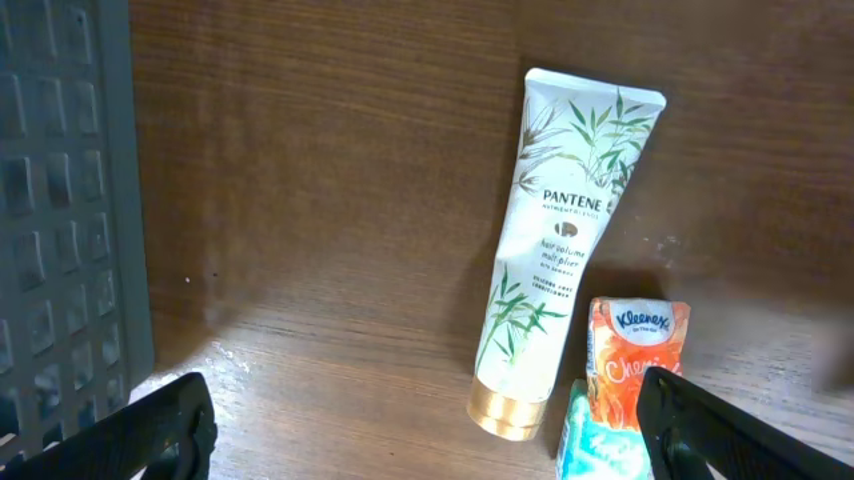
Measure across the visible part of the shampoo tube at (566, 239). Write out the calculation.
True size ≈ 21.3 cm
Edge pixels: (528, 439), (597, 82)
Size in the image = sqrt((597 - 528)^2 + (439 - 82)^2) = 364 px
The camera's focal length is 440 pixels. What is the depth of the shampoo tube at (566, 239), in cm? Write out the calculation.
Distance from the camera = focal length * true size / size in the image = 440 * 21.3 / 364 = 25.7 cm
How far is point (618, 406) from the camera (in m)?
0.255
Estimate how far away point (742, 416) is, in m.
0.073
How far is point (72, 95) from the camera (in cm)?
22.7
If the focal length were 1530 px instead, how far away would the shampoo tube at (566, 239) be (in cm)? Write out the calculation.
Distance from the camera = focal length * true size / size in the image = 1530 * 21.3 / 364 = 89.5 cm
